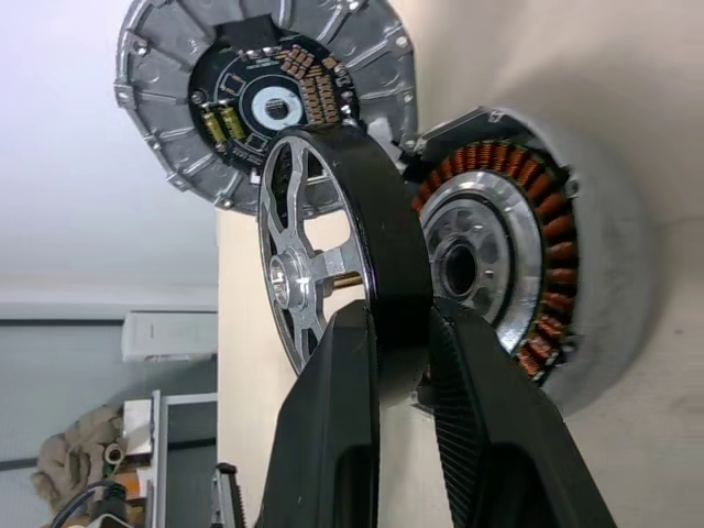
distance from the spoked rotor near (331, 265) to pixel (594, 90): 9 centimetres
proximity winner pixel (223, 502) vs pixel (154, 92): pixel (154, 92)
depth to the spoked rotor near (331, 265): 13 centimetres
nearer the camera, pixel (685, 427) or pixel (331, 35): pixel (685, 427)
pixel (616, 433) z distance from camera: 11 centimetres
